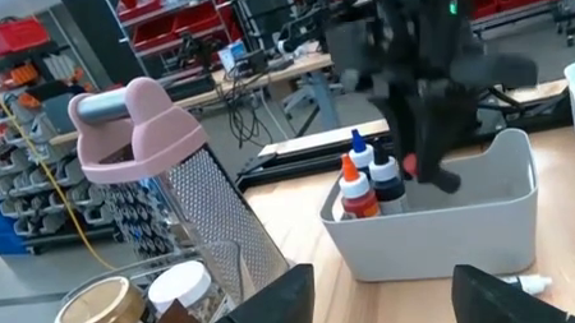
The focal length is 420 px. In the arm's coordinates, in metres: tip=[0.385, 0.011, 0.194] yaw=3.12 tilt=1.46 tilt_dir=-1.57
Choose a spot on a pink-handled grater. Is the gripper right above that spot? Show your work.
Pink-handled grater: pixel (178, 172)
Going straight down, the gripper lands: below the picture
Offset right in the picture ~ -0.163 m
Offset up in the picture ~ 0.239 m
Picture right, in the arm's axes = (cos(yaw), sin(yaw)) = (cos(3.12), sin(3.12)) = (-1.000, 0.022)
Picture up, in the arm's axes = (-sin(yaw), cos(yaw)) = (-0.022, -1.000)
Move = offset right * picture right + offset up * picture up = -0.163 * (-1.000, 0.022) + 0.239 * (-0.022, -1.000) = (0.158, -0.243) m
Goal = tip + move = (0.385, 0.011) + (0.158, -0.243) = (0.543, -0.232) m
Length of the move = sqrt(0.158**2 + (-0.243)**2) = 0.290 m
Lined up (within 0.02 m)? 0.290 >= 0.02, so no
